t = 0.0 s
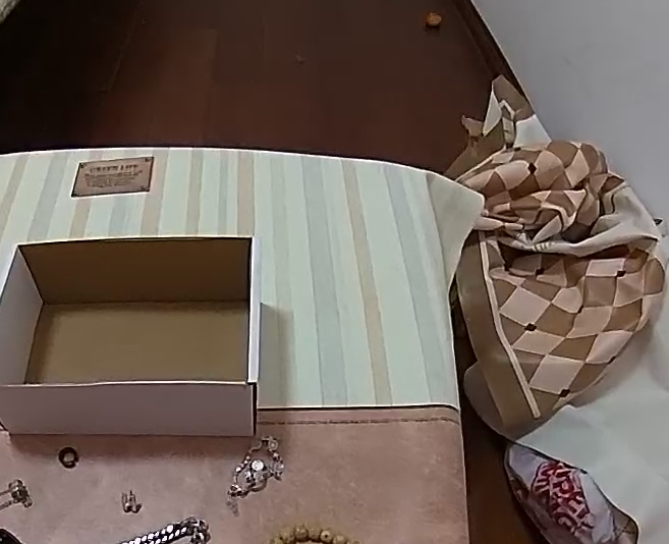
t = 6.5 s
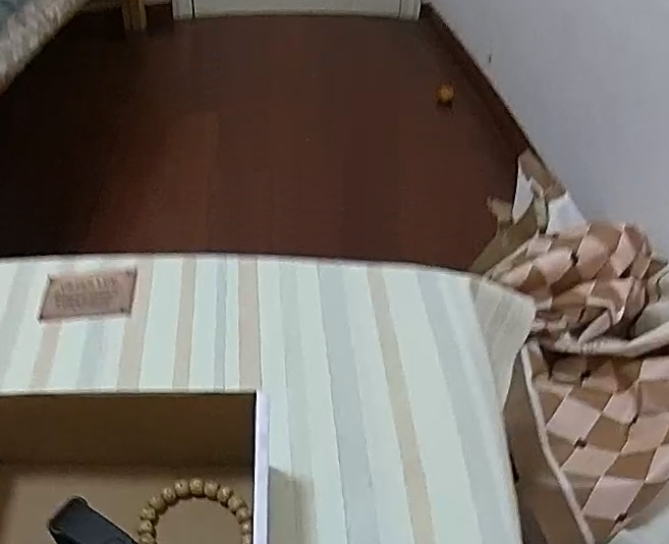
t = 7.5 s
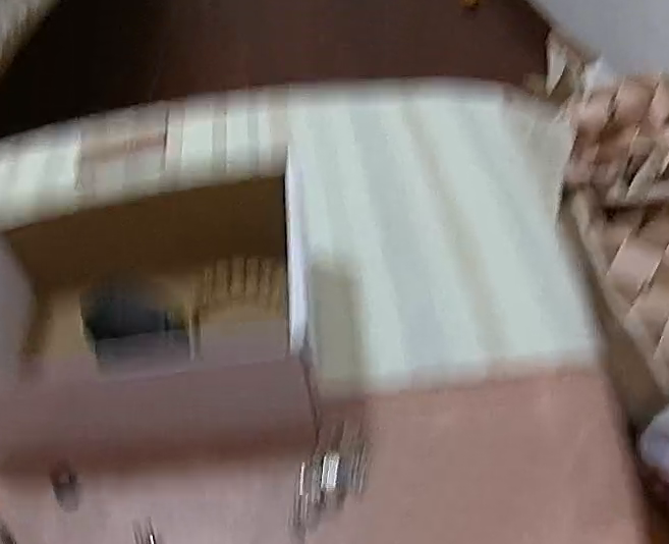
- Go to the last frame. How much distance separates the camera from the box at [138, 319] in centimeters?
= 28
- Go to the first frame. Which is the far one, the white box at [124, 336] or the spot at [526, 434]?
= spot at [526, 434]
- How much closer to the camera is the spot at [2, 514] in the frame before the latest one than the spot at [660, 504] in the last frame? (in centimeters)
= 34
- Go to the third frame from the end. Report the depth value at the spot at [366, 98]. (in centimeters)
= 152
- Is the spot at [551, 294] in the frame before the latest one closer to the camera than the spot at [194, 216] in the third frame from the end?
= No
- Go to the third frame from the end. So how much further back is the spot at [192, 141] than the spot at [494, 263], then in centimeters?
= 45
